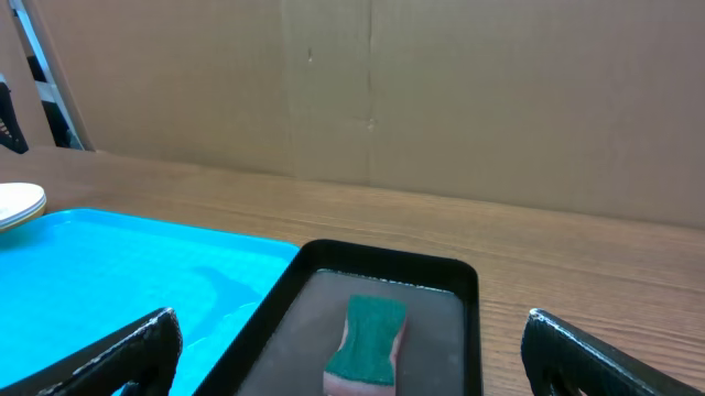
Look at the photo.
I'm wondering how far the spot at pixel (38, 129) is from the spot at pixel (578, 86). I need it in cm. No need to be exact.
119 centimetres
Would you say the spot at pixel (578, 86) or the spot at pixel (38, 129) is farther from the camera?
The spot at pixel (38, 129)
Is the spot at pixel (174, 34) less than 30 centimetres out from the lens? (yes/no)
No
In the actual world, the spot at pixel (674, 235) is how far from the spot at pixel (360, 164) (cm)? No need to be exact.
47 centimetres
the spot at pixel (403, 339) vs the spot at pixel (360, 164), which is further away
The spot at pixel (360, 164)
Distance of the spot at pixel (674, 235) from the lens (cm)? No need to be exact.
49 centimetres
Camera distance of the spot at pixel (44, 209) (cm)? No need to be exact.
56 centimetres
